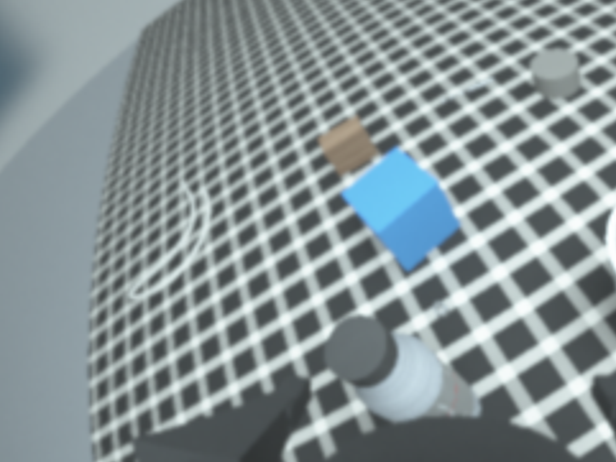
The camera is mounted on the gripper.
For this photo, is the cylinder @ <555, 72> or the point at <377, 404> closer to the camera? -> point at <377, 404>
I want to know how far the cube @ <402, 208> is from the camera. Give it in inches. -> 12.8
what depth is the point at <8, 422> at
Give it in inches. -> 76.6
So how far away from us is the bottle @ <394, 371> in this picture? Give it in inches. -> 7.8
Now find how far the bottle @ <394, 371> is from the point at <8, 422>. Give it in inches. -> 98.5
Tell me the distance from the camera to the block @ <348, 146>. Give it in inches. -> 17.3
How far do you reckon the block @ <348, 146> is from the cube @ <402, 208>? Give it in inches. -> 5.3
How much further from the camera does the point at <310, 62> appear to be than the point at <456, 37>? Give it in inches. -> 5.1
